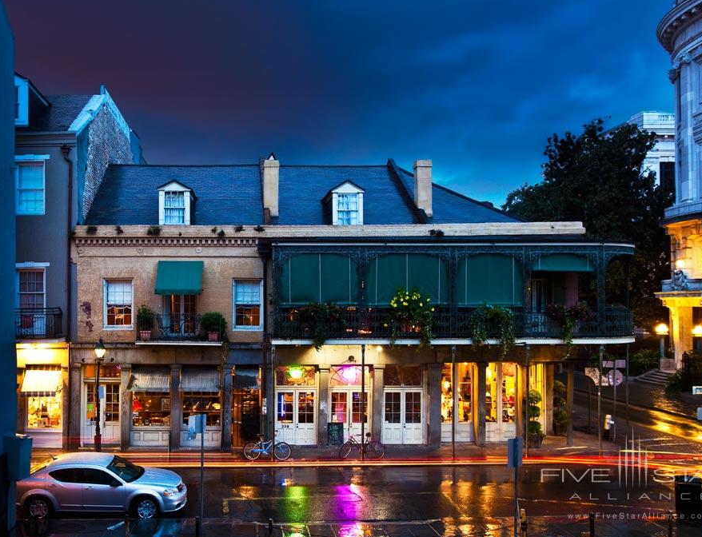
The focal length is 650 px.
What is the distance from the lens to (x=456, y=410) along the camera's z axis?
24406 millimetres

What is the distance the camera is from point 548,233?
2543 cm

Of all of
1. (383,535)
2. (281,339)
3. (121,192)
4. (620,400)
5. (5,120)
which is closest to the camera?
(5,120)

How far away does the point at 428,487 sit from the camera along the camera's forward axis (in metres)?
18.9

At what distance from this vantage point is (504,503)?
17.3 m

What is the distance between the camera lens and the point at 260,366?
79.5 feet

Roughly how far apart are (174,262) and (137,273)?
150cm

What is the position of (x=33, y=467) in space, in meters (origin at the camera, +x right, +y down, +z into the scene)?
(-10.02, 6.29, 20.47)

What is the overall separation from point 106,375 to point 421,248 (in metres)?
12.7

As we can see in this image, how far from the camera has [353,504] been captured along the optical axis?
17122mm

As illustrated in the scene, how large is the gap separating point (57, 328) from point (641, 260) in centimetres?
3735

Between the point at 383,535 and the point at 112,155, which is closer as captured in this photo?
the point at 383,535

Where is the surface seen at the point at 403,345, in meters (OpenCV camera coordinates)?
(1.93, 2.83, 23.68)

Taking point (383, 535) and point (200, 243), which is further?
point (200, 243)

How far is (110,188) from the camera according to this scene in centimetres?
2729

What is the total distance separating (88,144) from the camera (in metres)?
25.8

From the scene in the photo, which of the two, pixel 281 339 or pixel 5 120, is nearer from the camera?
pixel 5 120

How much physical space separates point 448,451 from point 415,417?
1.86 metres

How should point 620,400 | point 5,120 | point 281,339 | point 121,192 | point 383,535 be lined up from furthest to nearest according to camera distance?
1. point 620,400
2. point 121,192
3. point 281,339
4. point 383,535
5. point 5,120

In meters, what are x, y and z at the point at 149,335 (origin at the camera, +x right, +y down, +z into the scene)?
(-7.33, 2.44, 23.63)

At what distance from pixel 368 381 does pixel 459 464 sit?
474 cm

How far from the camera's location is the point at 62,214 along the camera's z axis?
2412 centimetres

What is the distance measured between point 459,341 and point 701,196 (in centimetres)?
2436
